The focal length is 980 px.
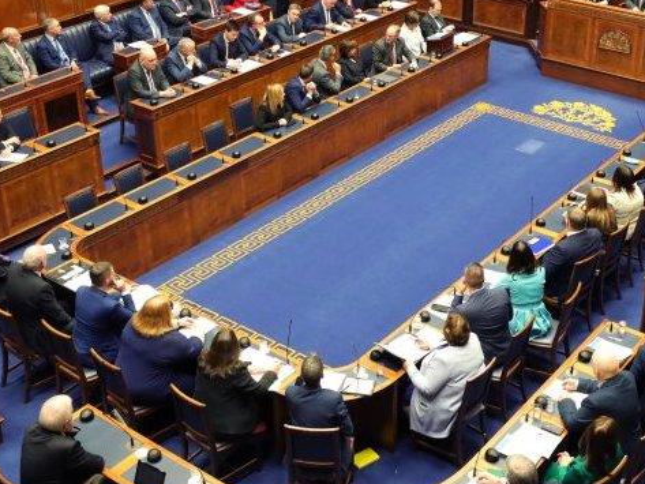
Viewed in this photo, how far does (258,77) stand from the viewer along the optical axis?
12725mm

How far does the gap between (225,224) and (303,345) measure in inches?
92.8

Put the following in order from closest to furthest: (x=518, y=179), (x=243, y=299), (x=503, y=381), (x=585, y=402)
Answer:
(x=585, y=402), (x=503, y=381), (x=243, y=299), (x=518, y=179)

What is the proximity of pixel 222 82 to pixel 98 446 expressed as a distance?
6499 mm

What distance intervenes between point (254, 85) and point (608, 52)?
543cm

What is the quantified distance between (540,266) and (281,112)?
434cm

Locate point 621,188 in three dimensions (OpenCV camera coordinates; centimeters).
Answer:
(288, -51, 932)

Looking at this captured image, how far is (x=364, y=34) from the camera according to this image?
14.3m

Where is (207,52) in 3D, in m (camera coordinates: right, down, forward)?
(-1.52, -2.52, 13.11)

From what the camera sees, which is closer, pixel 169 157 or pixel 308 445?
pixel 308 445

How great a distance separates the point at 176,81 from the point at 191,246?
9.57 feet

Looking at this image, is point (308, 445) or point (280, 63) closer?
point (308, 445)

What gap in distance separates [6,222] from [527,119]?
23.2 feet

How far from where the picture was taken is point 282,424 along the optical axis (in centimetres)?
755

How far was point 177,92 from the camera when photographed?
1195cm

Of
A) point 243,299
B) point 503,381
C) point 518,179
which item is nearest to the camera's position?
point 503,381

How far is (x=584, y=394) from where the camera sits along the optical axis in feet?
22.9

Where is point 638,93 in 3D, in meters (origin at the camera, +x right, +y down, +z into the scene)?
(4.66, -2.19, 14.20)

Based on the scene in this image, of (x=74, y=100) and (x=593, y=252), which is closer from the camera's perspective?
(x=593, y=252)

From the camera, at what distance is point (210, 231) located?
35.2 feet

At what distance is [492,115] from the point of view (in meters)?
13.7

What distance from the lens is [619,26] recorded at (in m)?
14.1

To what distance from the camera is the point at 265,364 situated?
7.59 m
